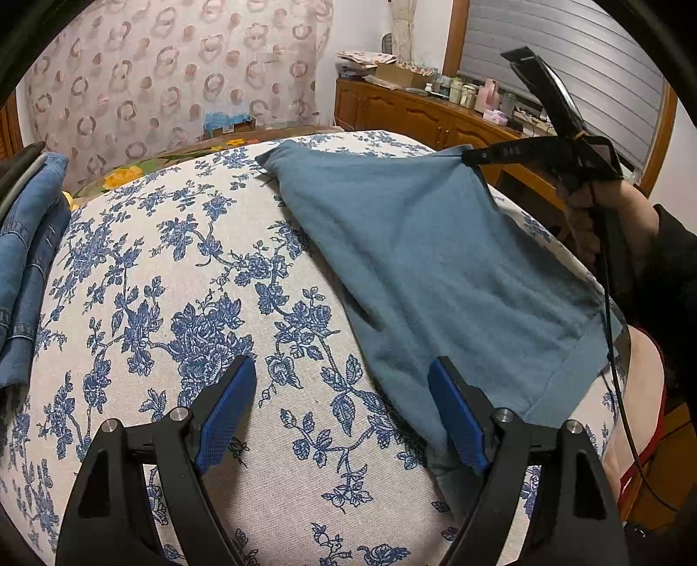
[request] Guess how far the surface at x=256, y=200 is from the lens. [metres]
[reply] 0.205
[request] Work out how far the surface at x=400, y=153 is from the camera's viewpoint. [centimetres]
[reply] 31.3
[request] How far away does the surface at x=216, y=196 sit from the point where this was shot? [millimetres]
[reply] 206
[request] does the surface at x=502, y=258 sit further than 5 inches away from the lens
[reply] yes
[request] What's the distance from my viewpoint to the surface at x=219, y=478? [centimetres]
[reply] 8.1
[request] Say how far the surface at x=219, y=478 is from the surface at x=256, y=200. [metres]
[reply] 0.196
